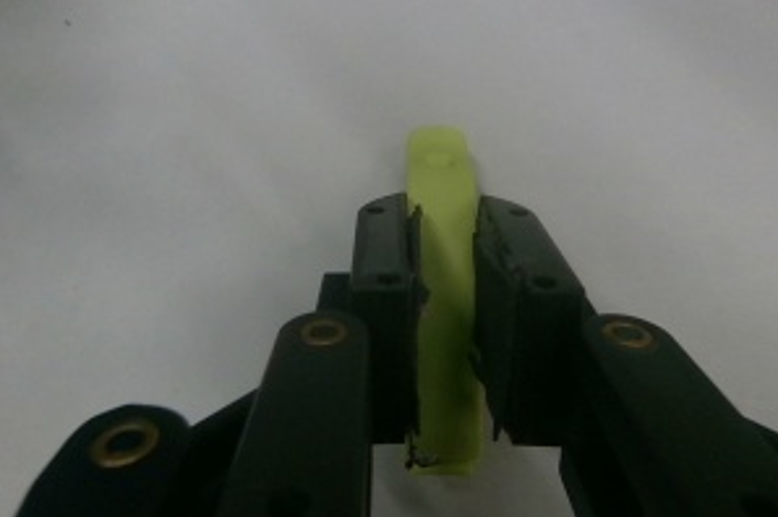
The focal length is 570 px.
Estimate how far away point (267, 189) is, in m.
0.127
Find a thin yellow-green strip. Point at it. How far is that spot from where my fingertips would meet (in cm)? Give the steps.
Where the fingertips would meet: pixel (430, 246), depth: about 11.2 cm
Thin yellow-green strip: pixel (442, 181), depth: about 9.1 cm
Ahead = object depth - fingertip depth = 9.1 - 11.2 = -2.1 cm
Right of the fingertips: about 0.0 cm
Down from the fingertips: about -1.2 cm
Total distance = sqrt(ahead^2 + right^2 + down^2) = sqrt((-2.1)^2 + 0.0^2 + (-1.2)^2) = 2.4 cm
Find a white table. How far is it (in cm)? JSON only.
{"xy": [95, 97], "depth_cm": 13.6}
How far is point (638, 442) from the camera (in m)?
0.054
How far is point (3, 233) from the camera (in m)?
0.122
